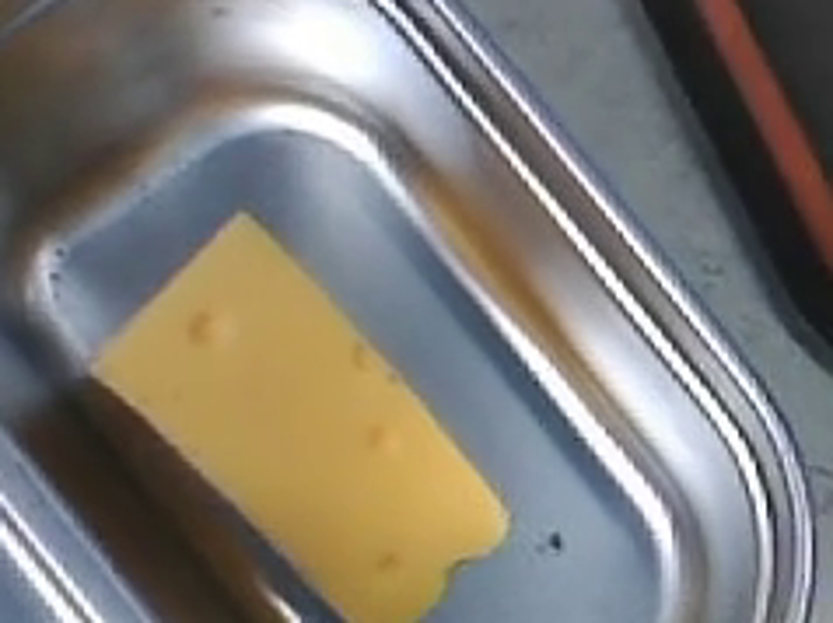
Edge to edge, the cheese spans 32mm.
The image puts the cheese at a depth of 253mm.
